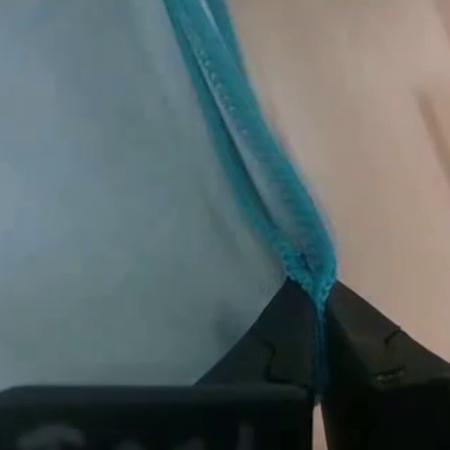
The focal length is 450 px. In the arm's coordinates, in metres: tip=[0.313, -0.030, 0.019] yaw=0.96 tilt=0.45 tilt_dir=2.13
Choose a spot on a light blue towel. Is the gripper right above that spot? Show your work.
Light blue towel: at (59, 220)
Where the gripper would land: (273, 279)
Error right in the image ≈ -0.064 m
Error up in the image ≈ 0.018 m
Image right, in the arm's axes = (cos(yaw), sin(yaw)) = (cos(0.96), sin(0.96)) = (0.574, 0.819)
Image up, in the arm's axes = (-sin(yaw), cos(yaw)) = (-0.819, 0.574)
Move = error right × image right + error up × image up = -0.064 × (0.574, 0.819) + 0.018 × (-0.819, 0.574) = (-0.051, -0.042) m
Goal = tip + move = (0.313, -0.030) + (-0.051, -0.042) = (0.262, -0.072) m
Distance to move = √((-0.051)² + (-0.042)²) = 0.066 m
Lined up (within 0.02 m)? 0.066 ≥ 0.02, so no
